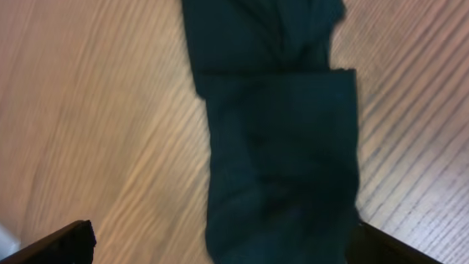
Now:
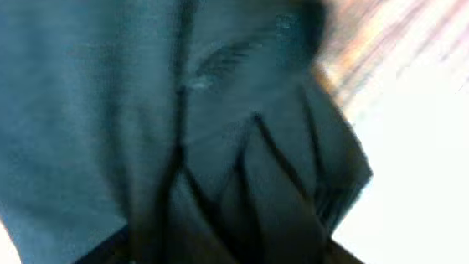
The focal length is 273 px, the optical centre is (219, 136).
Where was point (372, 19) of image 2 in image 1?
out of view
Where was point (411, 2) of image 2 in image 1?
out of view
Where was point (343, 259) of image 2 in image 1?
on the gripper
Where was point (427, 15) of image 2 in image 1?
out of view
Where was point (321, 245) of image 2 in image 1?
on the gripper
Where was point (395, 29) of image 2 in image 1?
out of view
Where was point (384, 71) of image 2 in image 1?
out of view
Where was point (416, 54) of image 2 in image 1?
out of view
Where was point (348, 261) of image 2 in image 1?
on the gripper
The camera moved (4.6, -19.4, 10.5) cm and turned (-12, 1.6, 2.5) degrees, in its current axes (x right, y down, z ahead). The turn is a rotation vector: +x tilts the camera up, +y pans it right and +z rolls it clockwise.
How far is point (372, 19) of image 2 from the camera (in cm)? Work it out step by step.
Same point in image 1: out of view, so can't triangulate
Estimated depth ≈ 8.4 cm
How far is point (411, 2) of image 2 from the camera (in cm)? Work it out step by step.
Same point in image 1: out of view, so can't triangulate
Estimated depth ≈ 8.0 cm
